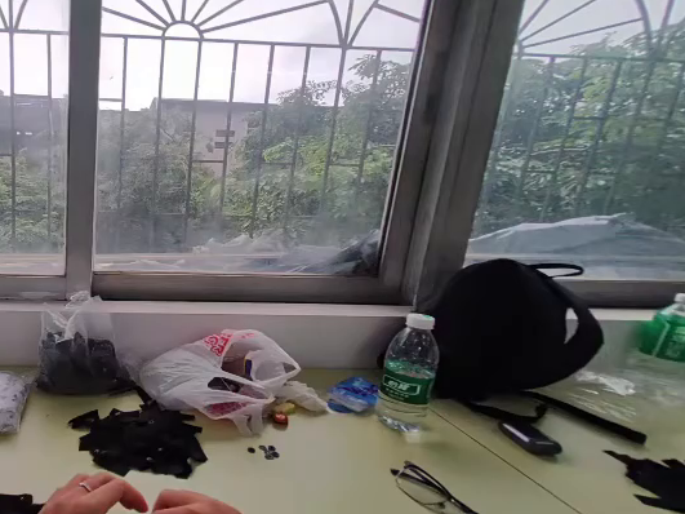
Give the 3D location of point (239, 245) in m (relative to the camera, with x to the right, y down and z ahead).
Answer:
(-0.256, -0.036, 1.145)

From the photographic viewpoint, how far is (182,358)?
2.160 feet

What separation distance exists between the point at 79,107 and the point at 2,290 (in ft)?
1.597

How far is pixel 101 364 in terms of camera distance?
1.857 feet

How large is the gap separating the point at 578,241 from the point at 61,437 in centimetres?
139.0

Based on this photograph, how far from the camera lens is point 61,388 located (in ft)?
1.772

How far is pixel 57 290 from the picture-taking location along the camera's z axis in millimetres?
653

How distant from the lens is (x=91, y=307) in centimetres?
57.4

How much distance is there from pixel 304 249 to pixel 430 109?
0.443 meters

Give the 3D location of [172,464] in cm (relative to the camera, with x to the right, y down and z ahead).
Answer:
(-19.3, 34.5, 49.4)

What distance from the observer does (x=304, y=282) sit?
3.236ft

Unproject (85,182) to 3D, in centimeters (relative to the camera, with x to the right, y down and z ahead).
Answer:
(-42.2, -17.6, 61.8)

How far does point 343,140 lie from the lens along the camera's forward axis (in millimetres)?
3008

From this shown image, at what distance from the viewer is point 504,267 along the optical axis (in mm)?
945

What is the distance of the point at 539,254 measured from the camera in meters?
1.438

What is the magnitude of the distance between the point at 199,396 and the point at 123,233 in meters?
5.271
